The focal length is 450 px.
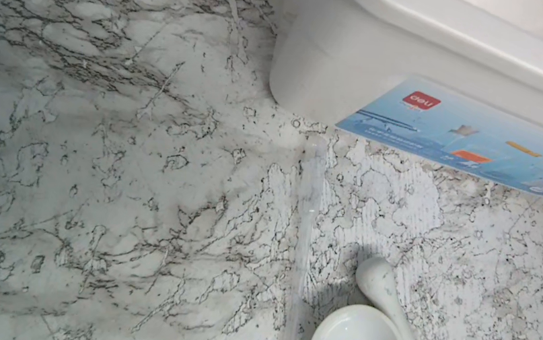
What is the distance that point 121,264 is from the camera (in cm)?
26.7

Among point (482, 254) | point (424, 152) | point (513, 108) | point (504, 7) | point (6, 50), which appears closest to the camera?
point (513, 108)

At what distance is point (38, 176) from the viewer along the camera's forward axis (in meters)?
0.265

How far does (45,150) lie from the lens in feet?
0.878

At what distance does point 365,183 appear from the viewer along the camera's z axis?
12.47 inches

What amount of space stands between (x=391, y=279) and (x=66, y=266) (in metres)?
0.194

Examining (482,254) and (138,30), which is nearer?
(138,30)

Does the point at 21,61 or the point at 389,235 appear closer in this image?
the point at 21,61

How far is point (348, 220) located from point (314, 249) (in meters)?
0.032

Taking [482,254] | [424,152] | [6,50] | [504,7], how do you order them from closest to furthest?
[6,50], [424,152], [482,254], [504,7]

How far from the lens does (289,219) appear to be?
29.8 cm

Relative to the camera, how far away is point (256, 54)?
0.312 m

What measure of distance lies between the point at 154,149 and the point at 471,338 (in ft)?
0.832

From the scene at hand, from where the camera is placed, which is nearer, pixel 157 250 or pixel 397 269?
pixel 157 250

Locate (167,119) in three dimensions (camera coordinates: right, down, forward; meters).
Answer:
(-0.062, -0.029, 0.288)

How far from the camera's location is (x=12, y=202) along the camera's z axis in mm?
259

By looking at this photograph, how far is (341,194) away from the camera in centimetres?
31.1

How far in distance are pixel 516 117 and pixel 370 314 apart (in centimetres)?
13.9

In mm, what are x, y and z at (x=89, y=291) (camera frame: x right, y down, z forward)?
(-99, 63, 260)

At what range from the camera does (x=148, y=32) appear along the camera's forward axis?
0.969 ft

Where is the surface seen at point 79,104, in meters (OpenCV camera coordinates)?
(-0.110, -0.035, 0.277)

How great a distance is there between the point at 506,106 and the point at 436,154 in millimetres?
95

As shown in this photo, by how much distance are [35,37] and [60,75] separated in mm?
25
